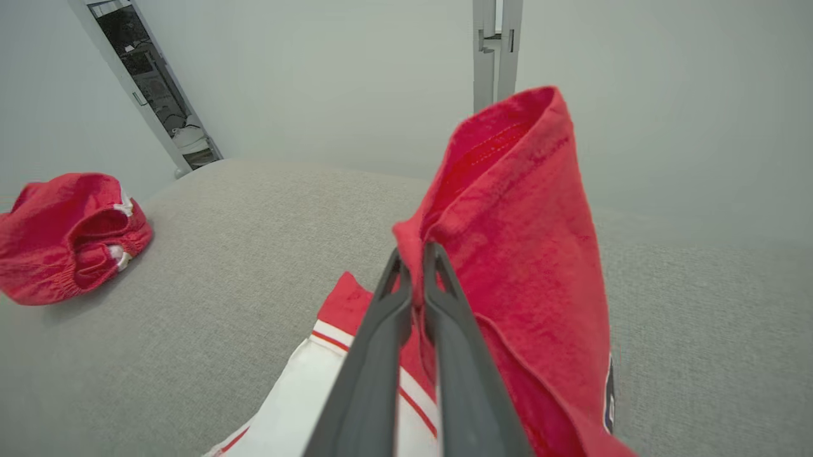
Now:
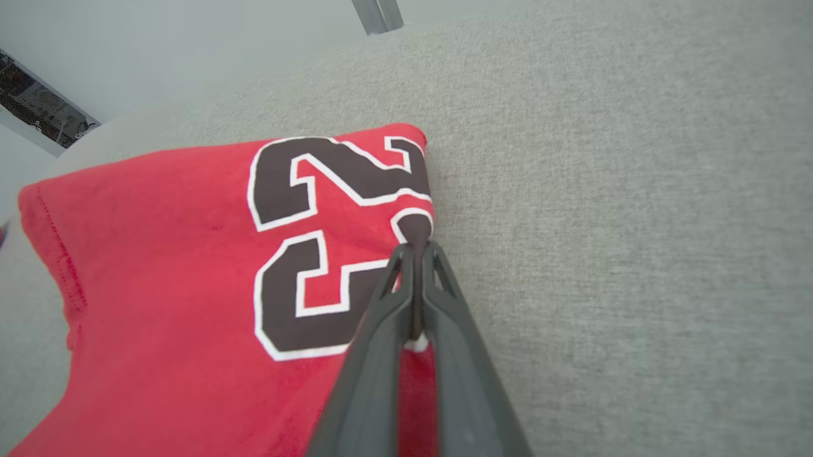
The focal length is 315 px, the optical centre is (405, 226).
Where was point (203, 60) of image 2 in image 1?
[328, 130]
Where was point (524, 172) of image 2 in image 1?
[658, 388]
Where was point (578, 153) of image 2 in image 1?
[693, 387]
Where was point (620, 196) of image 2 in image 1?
[719, 428]
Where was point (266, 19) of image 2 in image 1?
[397, 124]
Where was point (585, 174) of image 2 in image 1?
[698, 405]
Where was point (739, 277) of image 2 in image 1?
out of view
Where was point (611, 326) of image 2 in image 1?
out of view
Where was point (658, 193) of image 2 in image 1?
[740, 433]
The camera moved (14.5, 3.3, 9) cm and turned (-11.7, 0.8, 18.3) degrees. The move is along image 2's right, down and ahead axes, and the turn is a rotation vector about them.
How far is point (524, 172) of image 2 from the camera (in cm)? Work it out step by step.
Match in image 1: (658, 388)
Lens distortion: too large to triangulate
Depth ≈ 14.4 cm
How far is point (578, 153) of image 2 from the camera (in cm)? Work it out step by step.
Match in image 1: (693, 387)
Lens distortion: too large to triangulate
Depth ≈ 14.0 cm
